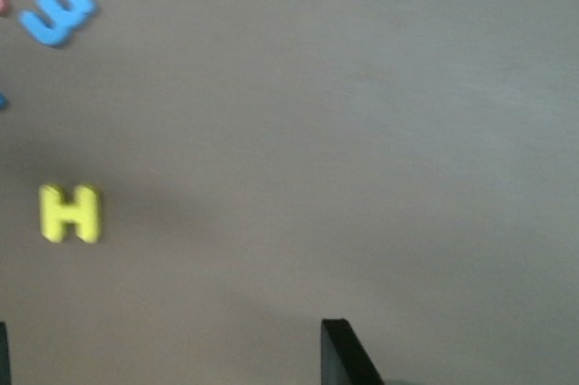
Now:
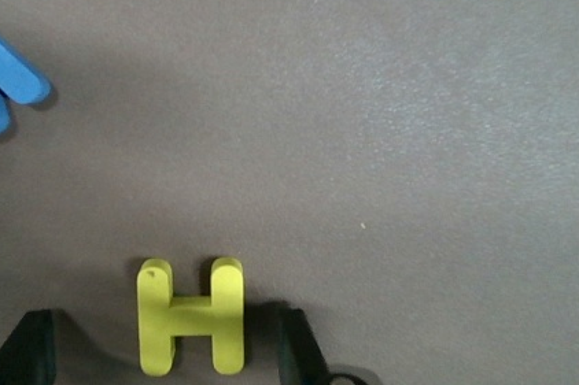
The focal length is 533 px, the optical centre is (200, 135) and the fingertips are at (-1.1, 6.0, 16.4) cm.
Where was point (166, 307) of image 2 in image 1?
[56, 207]
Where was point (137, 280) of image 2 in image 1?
[40, 193]
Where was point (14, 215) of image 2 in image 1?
out of view
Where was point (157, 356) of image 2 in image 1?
[52, 233]
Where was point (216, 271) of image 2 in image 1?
[78, 190]
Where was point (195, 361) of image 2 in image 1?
[74, 235]
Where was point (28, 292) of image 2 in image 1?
out of view
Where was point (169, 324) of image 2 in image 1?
[58, 216]
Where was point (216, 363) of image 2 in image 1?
[83, 237]
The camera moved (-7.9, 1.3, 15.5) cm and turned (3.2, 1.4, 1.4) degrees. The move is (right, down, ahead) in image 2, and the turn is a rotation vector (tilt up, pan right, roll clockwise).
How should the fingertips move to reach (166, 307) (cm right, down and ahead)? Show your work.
Match in image 1: (56, 207)
Lens distortion: small
Without the rotation = (56, 207) rotated by (-3.2, -1.4, -1.4) degrees = (43, 242)
Shift in x = 43 - 166 = -123 px
Pixels from centre = 43 - 200 = -157 px
Depth = (focal length * move right - pixels from centre * move ahead) / shift = (533 * (-7.9) - (-157) * 15.5) / (-123) = (-4210.7 - (-2433.5)) / (-123) = -1777.2 / (-123) = 14.4 cm
Right of the camera = (x - centre x) * depth / focal length = (166 - 200) * 14.4 / 533 = -0.9 cm
Down from the camera = (y - centre y) * depth / focal length = (307 - 135) * 14.4 / 533 = 4.6 cm
Offset = (right, down, depth) - fingertips = (-0.9, 4.6, 14.4) - (-1.1, 6.0, 16.4) = (0.2, -1.4, -2.0) cm
Would the fingertips close on that exact spot? maybe
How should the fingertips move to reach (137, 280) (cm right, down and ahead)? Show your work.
Match in image 1: (40, 193)
Lens distortion: small
Without the rotation = (40, 193) rotated by (-3.2, -1.4, -1.4) degrees = (26, 228)
Shift in x = 26 - 137 = -111 px
Pixels from centre = 26 - 200 = -174 px
Depth = (focal length * move right - pixels from centre * move ahead) / shift = (533 * (-7.9) - (-174) * 15.5) / (-111) = (-4210.7 - (-2697)) / (-111) = -1513.7 / (-111) = 13.6 cm
Right of the camera = (x - centre x) * depth / focal length = (137 - 200) * 13.6 / 533 = -1.6 cm
Down from the camera = (y - centre y) * depth / focal length = (280 - 135) * 13.6 / 533 = 3.7 cm
Offset = (right, down, depth) - fingertips = (-1.6, 3.7, 13.6) - (-1.1, 6.0, 16.4) = (-0.5, -2.3, -2.8) cm
Would the fingertips close on that exact spot? no
